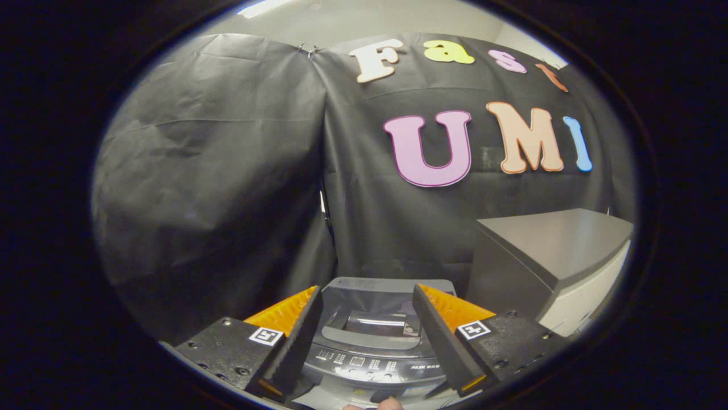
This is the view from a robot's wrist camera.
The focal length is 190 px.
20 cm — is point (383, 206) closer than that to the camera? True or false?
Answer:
False
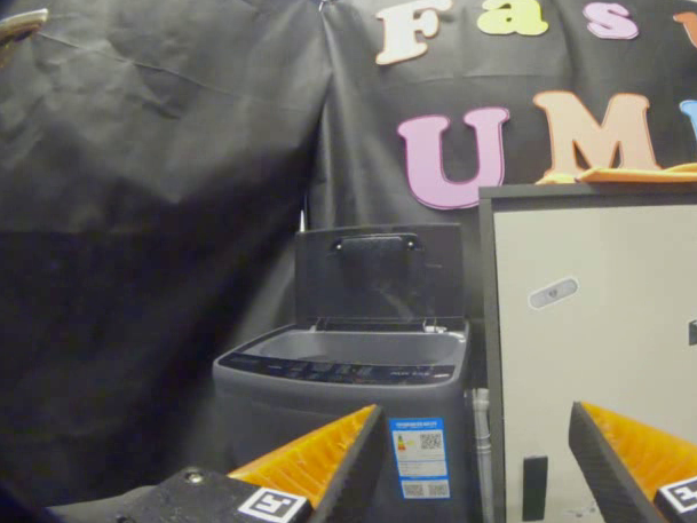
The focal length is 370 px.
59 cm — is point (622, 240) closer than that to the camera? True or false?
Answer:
True
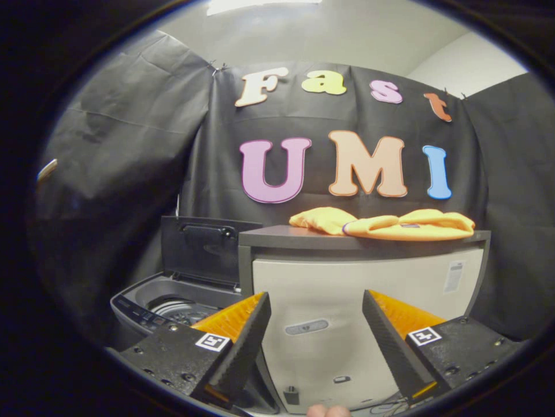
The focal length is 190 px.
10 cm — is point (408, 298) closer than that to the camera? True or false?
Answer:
False
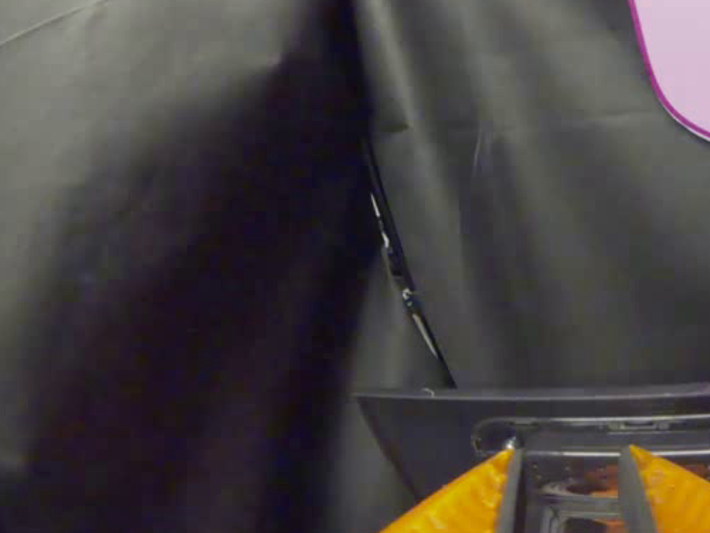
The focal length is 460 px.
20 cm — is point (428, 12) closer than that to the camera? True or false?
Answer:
False
